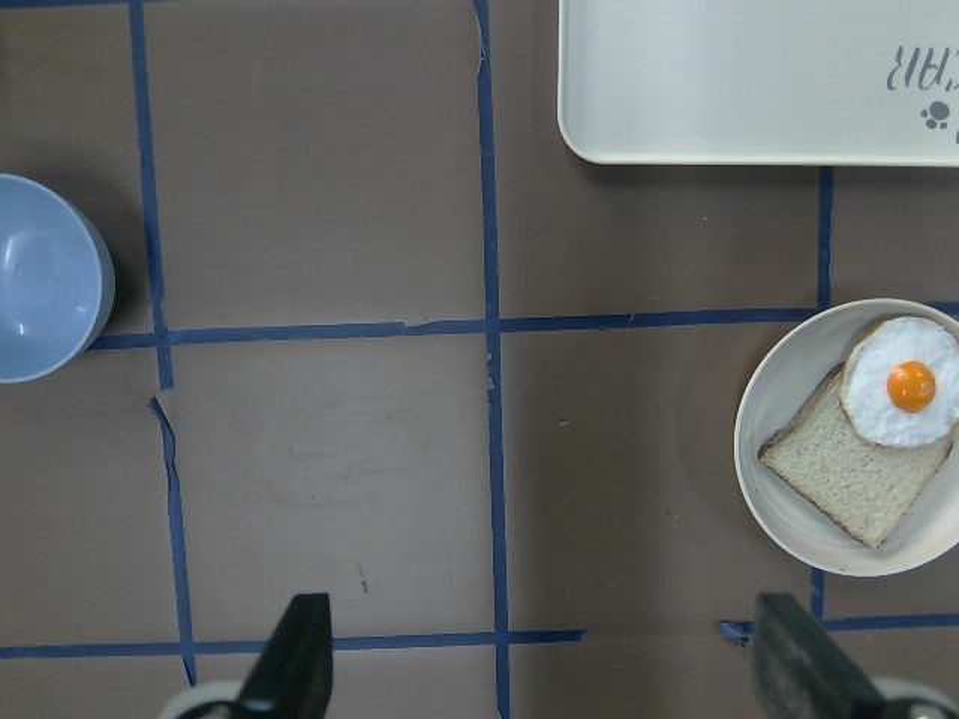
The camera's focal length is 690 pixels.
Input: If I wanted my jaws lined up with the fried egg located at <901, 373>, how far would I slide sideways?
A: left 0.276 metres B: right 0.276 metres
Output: B
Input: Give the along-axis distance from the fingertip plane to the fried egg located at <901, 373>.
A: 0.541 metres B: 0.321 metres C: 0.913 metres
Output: B
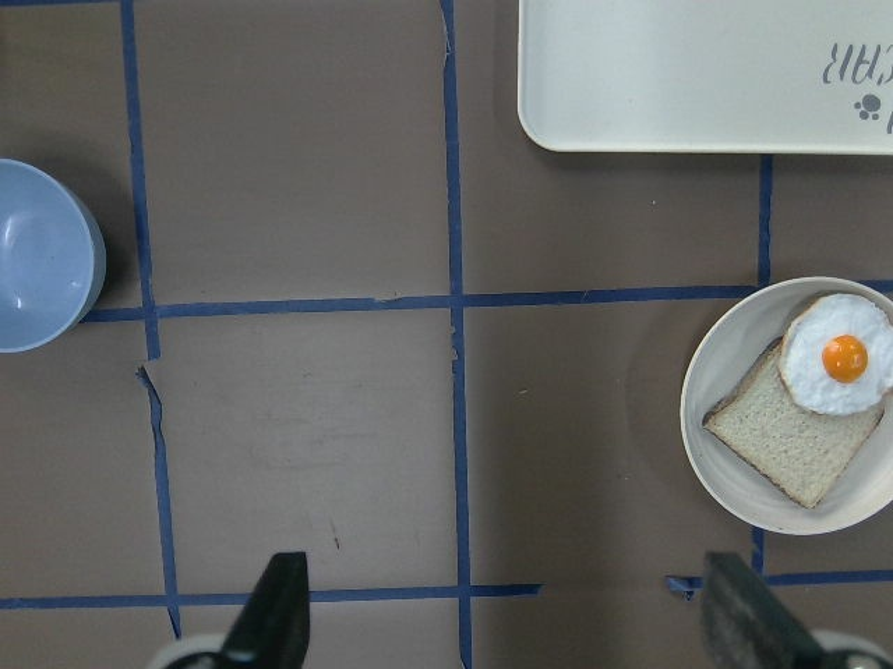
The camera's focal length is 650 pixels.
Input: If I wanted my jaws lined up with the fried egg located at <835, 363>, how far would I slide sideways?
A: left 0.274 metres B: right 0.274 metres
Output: B
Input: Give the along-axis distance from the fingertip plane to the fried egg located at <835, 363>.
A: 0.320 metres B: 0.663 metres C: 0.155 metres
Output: A
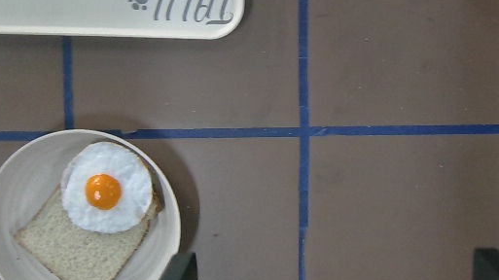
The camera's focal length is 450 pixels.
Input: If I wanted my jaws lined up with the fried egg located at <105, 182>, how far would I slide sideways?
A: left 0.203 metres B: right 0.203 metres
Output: A
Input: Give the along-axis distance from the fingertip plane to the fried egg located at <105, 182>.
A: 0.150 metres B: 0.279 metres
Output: B
